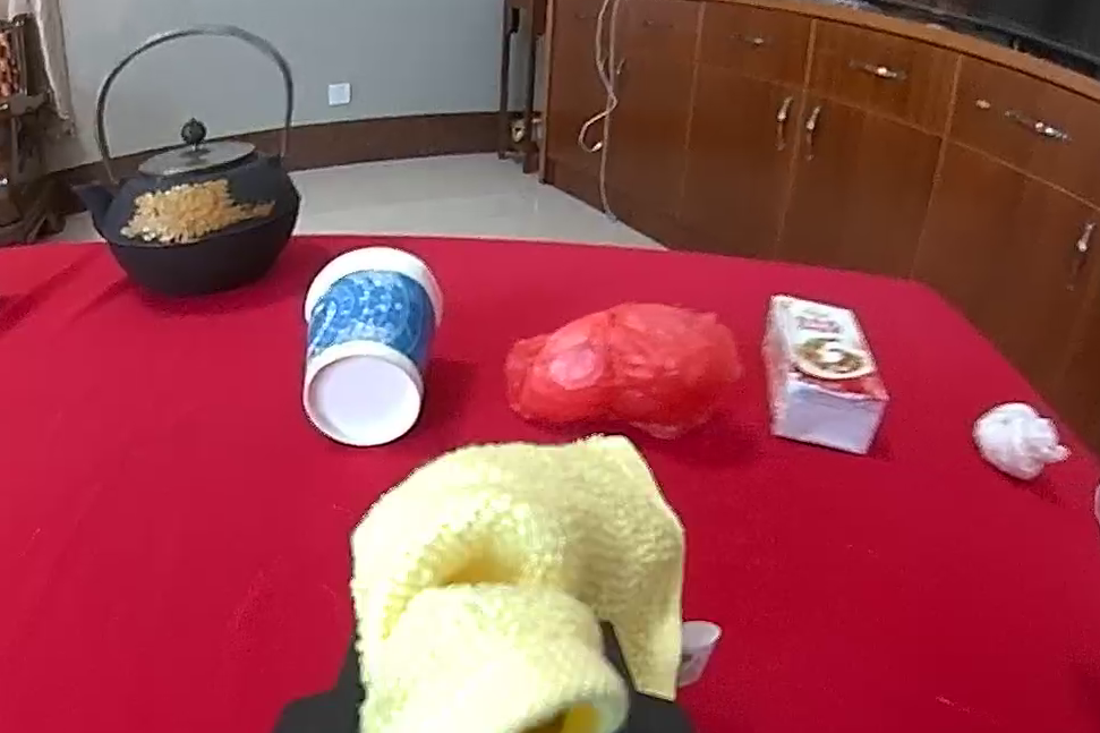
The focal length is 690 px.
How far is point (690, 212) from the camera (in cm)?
170.4
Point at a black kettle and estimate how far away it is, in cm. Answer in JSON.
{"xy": [202, 226], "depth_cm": 40.6}
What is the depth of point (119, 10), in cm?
180.6
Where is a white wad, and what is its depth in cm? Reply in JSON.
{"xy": [1020, 439], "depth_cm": 29.2}
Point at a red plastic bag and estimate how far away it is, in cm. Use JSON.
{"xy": [627, 371], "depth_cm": 29.4}
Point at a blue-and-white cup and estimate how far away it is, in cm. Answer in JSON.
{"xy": [372, 356], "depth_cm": 29.0}
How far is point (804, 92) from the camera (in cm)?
123.2
